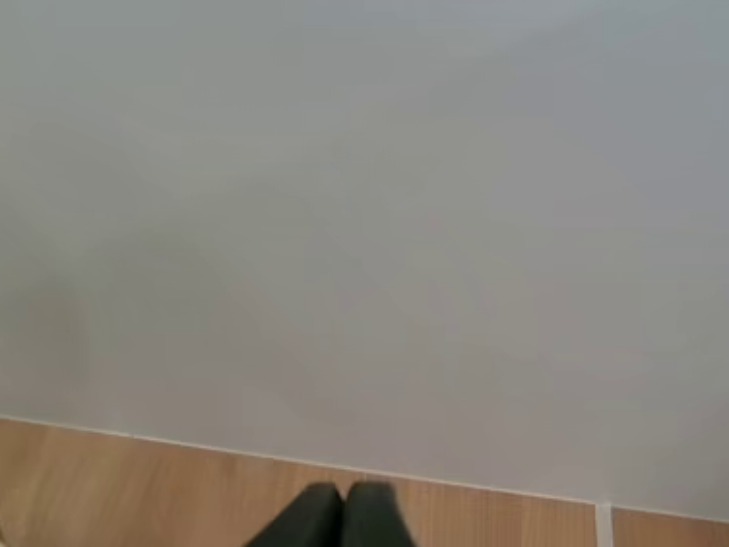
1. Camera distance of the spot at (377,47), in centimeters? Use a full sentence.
Measured from the camera, the spot at (377,47) is 32.2 cm away.
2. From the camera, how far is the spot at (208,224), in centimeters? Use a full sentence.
The spot at (208,224) appears at a camera distance of 41.0 cm.
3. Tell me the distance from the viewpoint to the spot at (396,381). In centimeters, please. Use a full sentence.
In camera coordinates, the spot at (396,381) has a depth of 47.7 cm.
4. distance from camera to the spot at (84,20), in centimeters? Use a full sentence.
In camera coordinates, the spot at (84,20) has a depth of 34.0 cm.
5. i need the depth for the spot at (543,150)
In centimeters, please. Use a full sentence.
In camera coordinates, the spot at (543,150) has a depth of 34.0 cm.
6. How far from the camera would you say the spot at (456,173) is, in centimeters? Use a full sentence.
As far as I can tell, the spot at (456,173) is 35.9 cm from the camera.
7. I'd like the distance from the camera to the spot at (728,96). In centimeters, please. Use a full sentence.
The camera sees the spot at (728,96) at a depth of 30.5 cm.
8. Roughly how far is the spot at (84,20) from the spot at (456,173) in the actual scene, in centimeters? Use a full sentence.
Going straight from the spot at (84,20) to the spot at (456,173) covers 17.6 cm.
